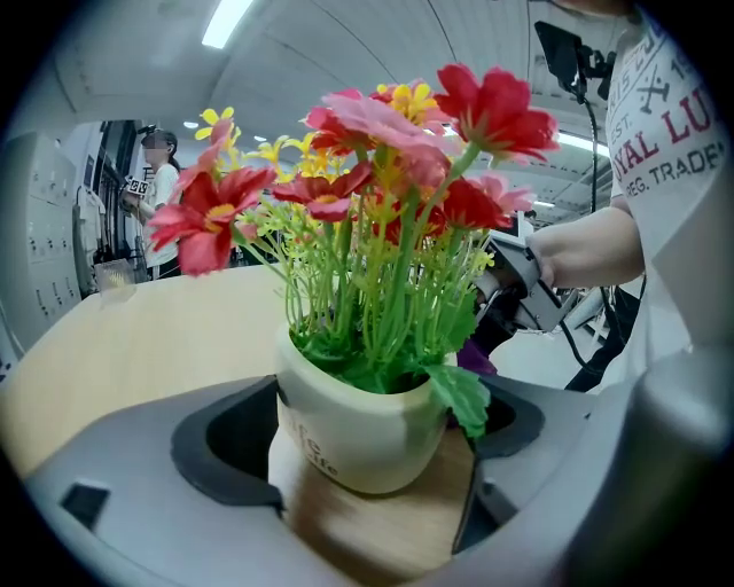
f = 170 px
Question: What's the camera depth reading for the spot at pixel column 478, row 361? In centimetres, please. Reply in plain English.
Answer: Roughly 15 centimeters.

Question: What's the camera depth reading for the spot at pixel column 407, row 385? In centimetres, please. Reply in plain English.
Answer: Roughly 9 centimeters.

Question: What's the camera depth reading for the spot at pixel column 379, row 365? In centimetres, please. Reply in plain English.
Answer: Roughly 10 centimeters.

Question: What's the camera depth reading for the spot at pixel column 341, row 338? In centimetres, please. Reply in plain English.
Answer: Roughly 10 centimeters.

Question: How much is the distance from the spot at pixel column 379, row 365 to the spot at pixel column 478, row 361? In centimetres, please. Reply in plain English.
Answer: 12 centimeters or so.

